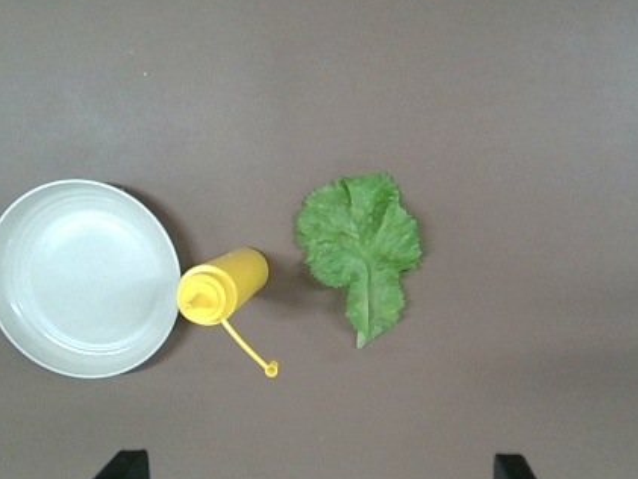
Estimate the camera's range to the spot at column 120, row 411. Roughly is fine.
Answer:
63 centimetres
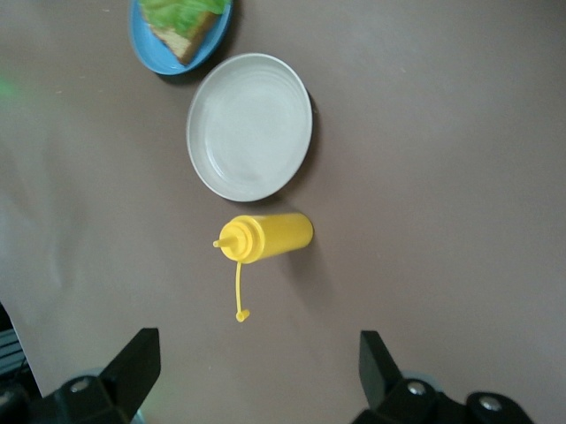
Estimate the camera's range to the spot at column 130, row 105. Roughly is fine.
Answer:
60 centimetres
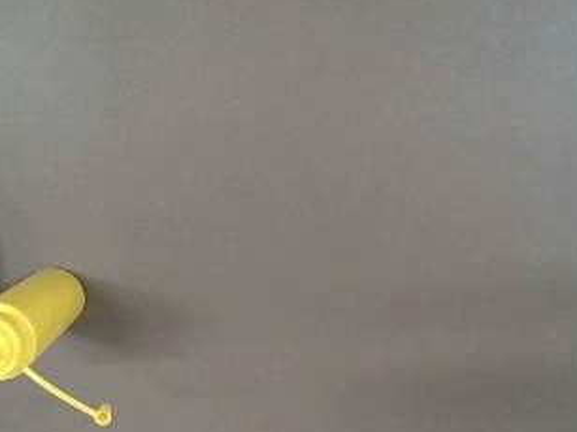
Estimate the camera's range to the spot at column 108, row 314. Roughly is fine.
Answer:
56 centimetres
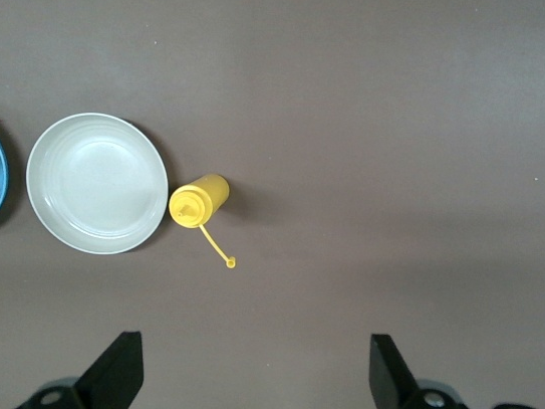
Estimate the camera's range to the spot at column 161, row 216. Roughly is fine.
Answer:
55 centimetres
